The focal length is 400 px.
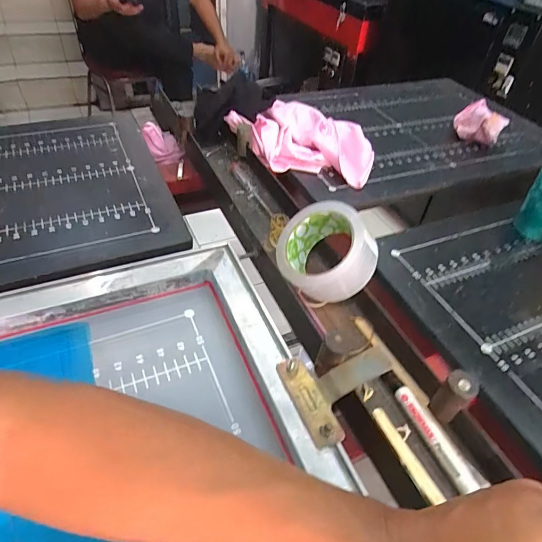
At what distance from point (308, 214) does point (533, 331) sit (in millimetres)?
282

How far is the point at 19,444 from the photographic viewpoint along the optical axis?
0.698 feet

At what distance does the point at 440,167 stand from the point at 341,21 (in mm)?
1601

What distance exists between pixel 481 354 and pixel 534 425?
0.256ft

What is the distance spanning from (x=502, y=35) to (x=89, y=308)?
1594mm

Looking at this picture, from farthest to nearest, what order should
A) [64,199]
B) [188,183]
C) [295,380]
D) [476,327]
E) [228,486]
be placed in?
[188,183], [64,199], [476,327], [295,380], [228,486]

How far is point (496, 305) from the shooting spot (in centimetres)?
47.3

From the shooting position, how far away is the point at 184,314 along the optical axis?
430 mm

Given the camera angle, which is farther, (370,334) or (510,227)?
(510,227)

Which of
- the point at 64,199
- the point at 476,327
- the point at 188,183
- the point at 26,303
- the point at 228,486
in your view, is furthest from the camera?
the point at 188,183

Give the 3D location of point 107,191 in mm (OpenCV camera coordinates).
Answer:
(-239, -116, 587)

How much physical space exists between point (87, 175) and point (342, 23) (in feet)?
5.927

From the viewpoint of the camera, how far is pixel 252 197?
592mm

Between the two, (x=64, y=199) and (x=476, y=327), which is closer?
(x=476, y=327)

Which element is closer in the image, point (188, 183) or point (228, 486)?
point (228, 486)

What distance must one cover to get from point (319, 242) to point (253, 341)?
0.163 meters

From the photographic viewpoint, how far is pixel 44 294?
0.406m

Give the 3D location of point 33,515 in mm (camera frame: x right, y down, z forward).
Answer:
(-132, 135, 222)

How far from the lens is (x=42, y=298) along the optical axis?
0.402 metres

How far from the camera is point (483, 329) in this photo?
44.3 centimetres

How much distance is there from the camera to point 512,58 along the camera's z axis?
1.304m

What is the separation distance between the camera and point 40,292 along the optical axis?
40.7cm

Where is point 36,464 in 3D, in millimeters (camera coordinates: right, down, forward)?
(-126, 104, 216)
